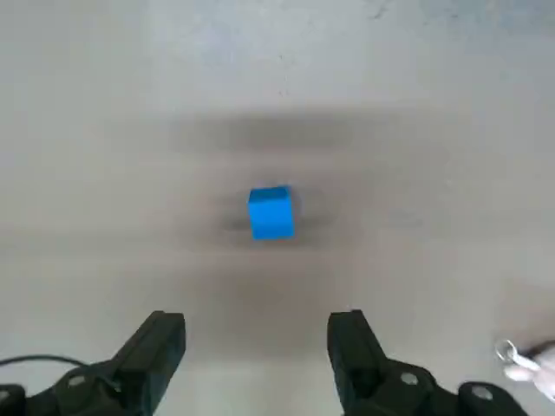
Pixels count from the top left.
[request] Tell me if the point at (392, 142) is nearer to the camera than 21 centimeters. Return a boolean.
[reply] False
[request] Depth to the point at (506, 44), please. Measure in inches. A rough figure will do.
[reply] 11 inches.
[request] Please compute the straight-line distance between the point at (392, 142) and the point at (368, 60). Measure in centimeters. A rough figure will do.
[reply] 7 centimeters.
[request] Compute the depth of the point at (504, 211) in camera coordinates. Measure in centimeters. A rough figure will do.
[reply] 33 centimeters.
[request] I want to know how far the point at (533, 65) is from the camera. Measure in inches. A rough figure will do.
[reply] 11 inches.
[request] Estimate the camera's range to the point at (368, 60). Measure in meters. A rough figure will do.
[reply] 0.27 meters.
